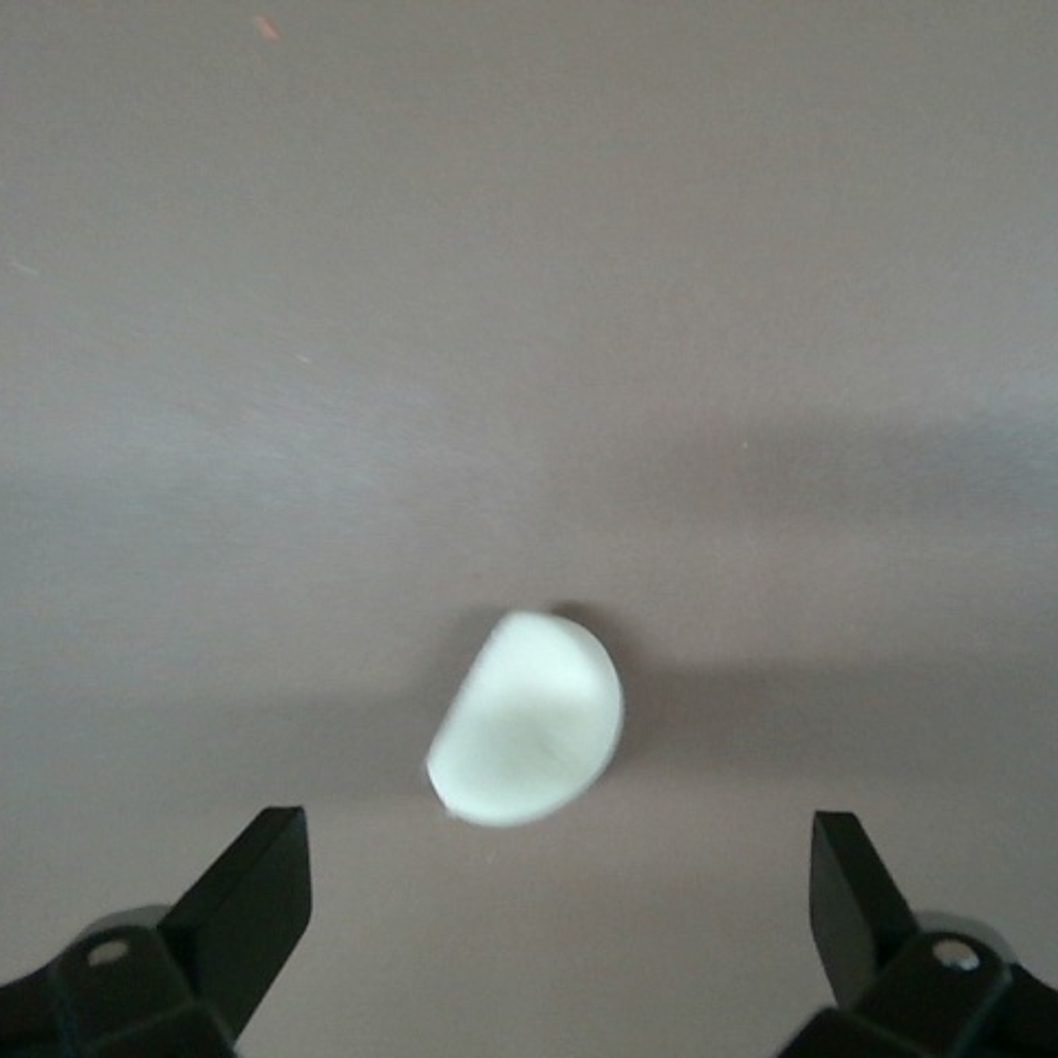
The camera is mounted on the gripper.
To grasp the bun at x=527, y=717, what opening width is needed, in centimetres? 5.0 centimetres
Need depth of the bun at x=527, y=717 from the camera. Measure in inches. 10.0 inches
